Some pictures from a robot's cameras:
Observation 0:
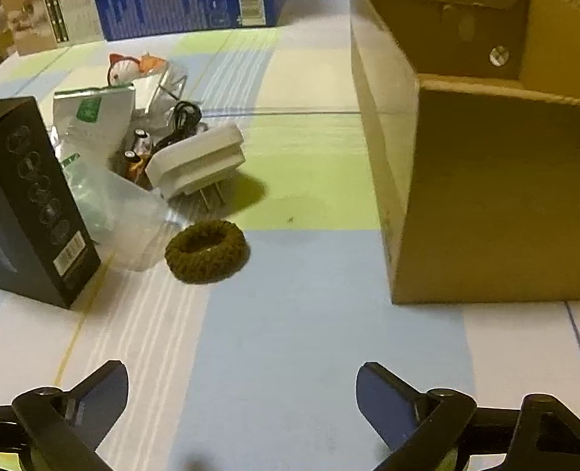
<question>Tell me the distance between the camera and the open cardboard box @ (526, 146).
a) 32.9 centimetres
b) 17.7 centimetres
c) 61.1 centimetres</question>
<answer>b) 17.7 centimetres</answer>
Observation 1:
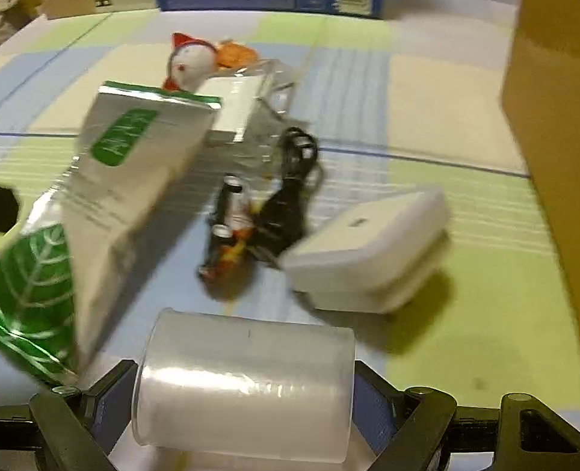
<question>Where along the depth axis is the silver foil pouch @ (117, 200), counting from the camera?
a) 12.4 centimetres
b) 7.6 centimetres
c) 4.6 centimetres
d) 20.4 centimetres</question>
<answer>d) 20.4 centimetres</answer>
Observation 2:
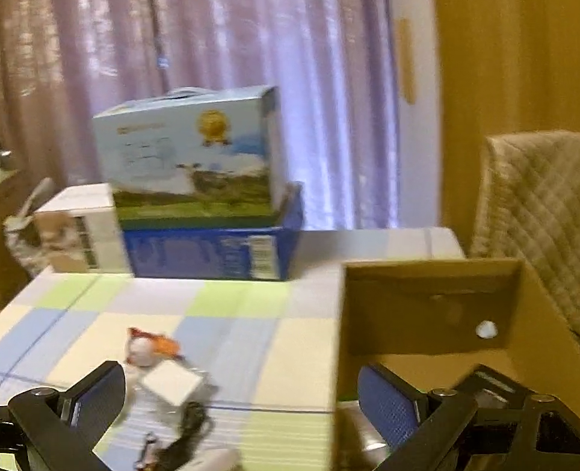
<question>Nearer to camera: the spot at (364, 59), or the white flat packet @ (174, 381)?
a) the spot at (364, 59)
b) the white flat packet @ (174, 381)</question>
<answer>b) the white flat packet @ (174, 381)</answer>
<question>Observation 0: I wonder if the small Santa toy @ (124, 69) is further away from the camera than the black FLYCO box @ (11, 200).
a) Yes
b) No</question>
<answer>a) Yes</answer>
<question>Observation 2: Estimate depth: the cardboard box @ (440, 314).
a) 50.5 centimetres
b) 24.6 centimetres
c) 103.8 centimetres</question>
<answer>a) 50.5 centimetres</answer>
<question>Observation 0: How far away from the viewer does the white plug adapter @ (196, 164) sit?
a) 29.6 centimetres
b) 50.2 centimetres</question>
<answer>a) 29.6 centimetres</answer>
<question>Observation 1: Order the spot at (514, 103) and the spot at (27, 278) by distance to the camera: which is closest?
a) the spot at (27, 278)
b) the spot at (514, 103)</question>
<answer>a) the spot at (27, 278)</answer>
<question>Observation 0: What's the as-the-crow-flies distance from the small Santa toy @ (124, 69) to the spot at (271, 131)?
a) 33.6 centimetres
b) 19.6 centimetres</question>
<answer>b) 19.6 centimetres</answer>
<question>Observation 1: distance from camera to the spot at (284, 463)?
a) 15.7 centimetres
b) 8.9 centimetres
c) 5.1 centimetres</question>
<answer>a) 15.7 centimetres</answer>
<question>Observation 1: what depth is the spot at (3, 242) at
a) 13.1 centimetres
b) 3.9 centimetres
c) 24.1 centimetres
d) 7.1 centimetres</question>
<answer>c) 24.1 centimetres</answer>
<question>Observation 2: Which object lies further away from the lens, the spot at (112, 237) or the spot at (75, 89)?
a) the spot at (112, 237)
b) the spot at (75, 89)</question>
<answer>b) the spot at (75, 89)</answer>
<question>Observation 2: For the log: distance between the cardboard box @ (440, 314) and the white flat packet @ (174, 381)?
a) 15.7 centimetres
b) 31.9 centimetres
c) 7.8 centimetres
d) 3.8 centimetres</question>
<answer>b) 31.9 centimetres</answer>
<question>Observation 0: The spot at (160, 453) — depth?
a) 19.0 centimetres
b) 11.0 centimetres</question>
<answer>a) 19.0 centimetres</answer>
